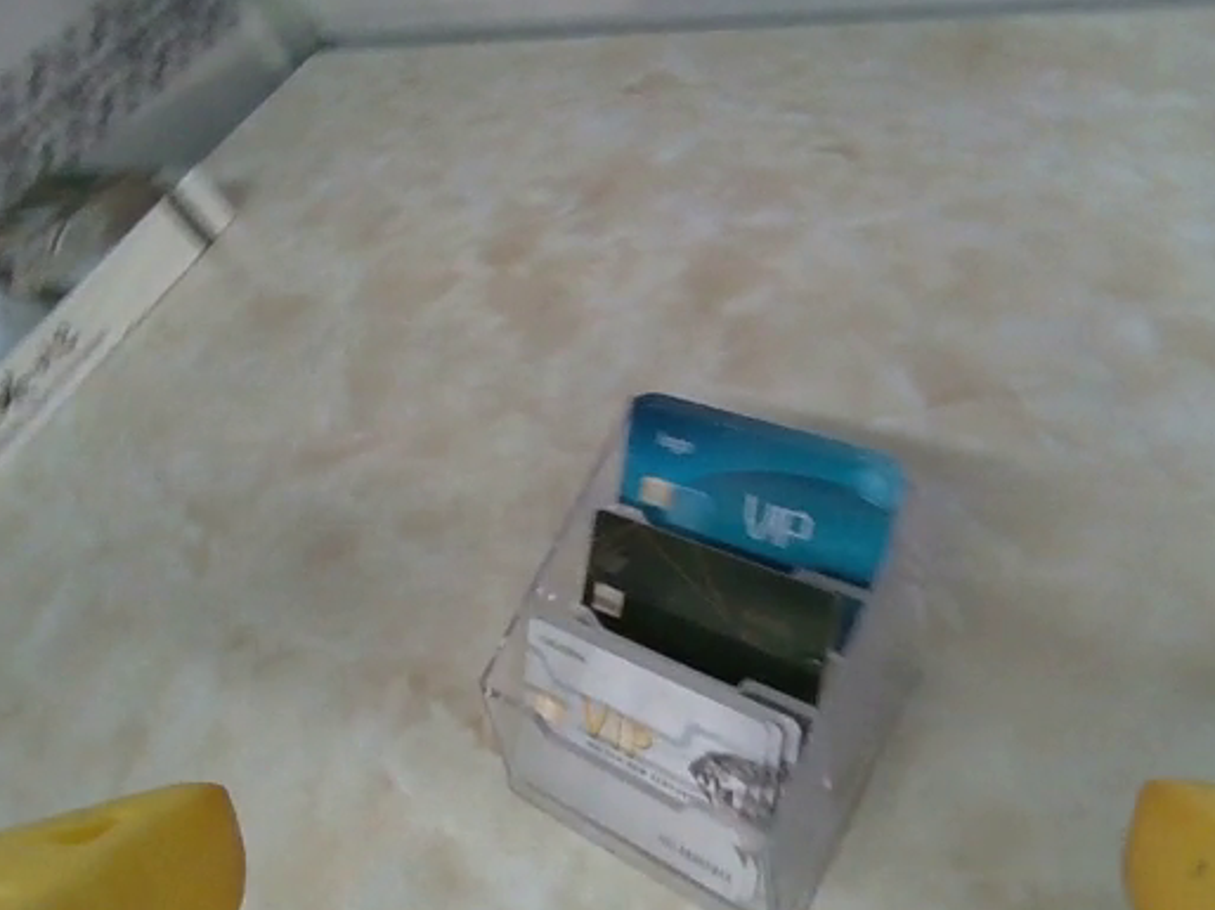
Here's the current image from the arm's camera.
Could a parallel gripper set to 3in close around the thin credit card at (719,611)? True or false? True.
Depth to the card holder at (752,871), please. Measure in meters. 0.248m.
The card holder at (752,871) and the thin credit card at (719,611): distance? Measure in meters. 0.070m.
